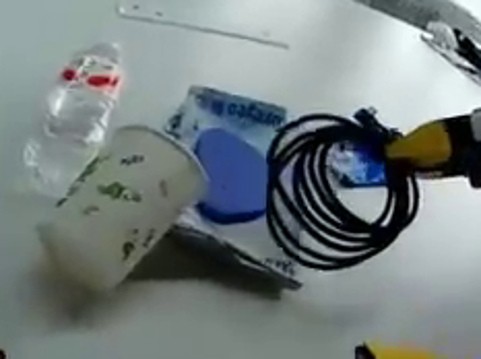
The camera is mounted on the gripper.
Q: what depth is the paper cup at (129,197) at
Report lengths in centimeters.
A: 22.5
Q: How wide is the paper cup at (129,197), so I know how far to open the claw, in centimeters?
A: 5.5
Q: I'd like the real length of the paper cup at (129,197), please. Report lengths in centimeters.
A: 9.6
